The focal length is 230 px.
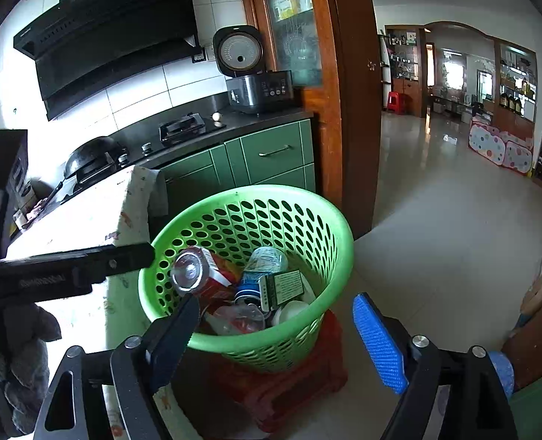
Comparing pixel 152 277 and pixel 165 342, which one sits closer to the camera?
pixel 165 342

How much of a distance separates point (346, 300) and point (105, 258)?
41.42 inches

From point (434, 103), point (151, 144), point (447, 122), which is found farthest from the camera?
point (434, 103)

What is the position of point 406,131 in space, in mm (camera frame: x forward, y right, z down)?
(2964, 2104, -1436)

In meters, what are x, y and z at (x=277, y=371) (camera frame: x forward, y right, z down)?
(0.340, 0.011, 0.266)

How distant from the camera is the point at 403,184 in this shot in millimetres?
1726

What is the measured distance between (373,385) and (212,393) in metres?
0.64

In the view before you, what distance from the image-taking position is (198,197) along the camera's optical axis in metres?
0.85

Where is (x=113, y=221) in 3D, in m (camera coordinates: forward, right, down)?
(0.350, -0.289, -0.002)

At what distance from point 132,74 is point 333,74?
945 millimetres

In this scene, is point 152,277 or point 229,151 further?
point 229,151

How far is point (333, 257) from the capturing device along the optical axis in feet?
0.91

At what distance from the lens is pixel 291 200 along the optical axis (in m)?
0.35

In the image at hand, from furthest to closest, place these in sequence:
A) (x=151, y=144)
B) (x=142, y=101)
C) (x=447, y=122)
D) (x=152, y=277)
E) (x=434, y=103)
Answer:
(x=434, y=103), (x=447, y=122), (x=142, y=101), (x=151, y=144), (x=152, y=277)

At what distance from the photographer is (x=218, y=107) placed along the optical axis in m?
1.17

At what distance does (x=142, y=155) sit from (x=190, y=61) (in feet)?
2.12

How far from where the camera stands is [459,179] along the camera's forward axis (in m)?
1.71

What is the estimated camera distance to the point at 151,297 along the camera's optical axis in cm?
22.4

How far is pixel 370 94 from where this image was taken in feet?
2.72

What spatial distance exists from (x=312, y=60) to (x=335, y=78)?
0.22m

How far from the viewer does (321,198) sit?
1.034 feet

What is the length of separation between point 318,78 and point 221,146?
21.46 inches

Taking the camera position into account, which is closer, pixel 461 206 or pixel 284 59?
pixel 284 59
